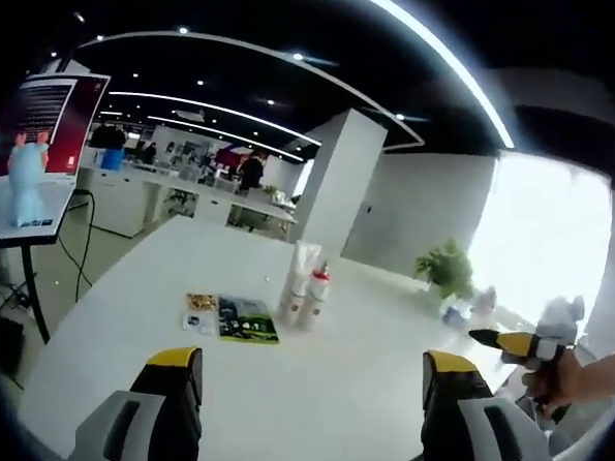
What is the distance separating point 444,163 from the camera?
8.521 ft

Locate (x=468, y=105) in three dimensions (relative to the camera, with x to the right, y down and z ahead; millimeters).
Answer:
(1826, -1525, 1711)

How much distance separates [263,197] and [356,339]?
11.103 feet

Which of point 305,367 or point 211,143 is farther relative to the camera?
point 211,143

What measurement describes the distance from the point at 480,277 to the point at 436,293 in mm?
1500

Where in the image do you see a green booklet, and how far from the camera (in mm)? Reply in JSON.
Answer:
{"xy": [247, 319], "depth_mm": 423}

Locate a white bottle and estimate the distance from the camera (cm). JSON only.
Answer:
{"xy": [315, 295], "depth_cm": 46.2}

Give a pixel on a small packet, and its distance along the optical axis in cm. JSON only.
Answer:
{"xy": [201, 303], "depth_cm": 41.6}

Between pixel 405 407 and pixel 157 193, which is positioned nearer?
pixel 405 407

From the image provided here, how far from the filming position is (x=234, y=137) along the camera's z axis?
17.330ft

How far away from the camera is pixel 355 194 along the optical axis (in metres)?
3.02

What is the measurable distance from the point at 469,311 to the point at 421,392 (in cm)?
70.3

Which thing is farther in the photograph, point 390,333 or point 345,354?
point 390,333

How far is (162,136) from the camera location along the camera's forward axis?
4642 mm

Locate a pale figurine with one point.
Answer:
(26, 174)

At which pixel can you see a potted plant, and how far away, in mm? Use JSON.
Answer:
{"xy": [446, 267], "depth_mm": 949}

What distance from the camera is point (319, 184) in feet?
9.46

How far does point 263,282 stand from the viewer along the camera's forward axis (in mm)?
636

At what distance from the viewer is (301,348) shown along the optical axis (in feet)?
1.29

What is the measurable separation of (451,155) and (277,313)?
3.22m

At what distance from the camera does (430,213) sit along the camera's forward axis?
8.625 feet

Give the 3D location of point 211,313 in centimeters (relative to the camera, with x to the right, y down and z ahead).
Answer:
(-20.1, 16.7, 39.7)

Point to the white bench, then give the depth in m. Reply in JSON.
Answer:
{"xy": [131, 295], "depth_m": 0.327}
